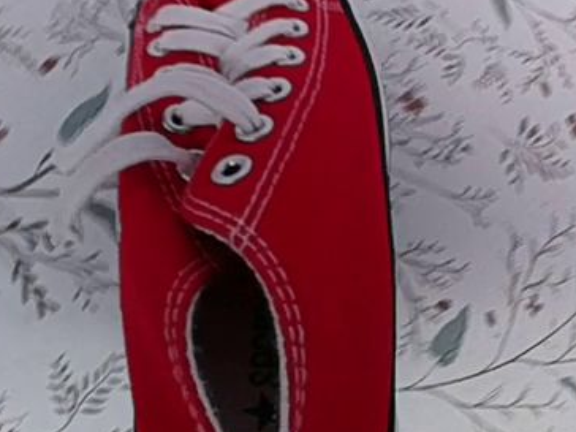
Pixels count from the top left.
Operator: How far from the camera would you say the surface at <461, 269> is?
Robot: Around 25.8cm
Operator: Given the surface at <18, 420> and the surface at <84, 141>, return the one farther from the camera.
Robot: The surface at <84, 141>
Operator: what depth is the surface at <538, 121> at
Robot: Around 29.8cm
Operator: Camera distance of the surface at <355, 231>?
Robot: Around 11.5cm
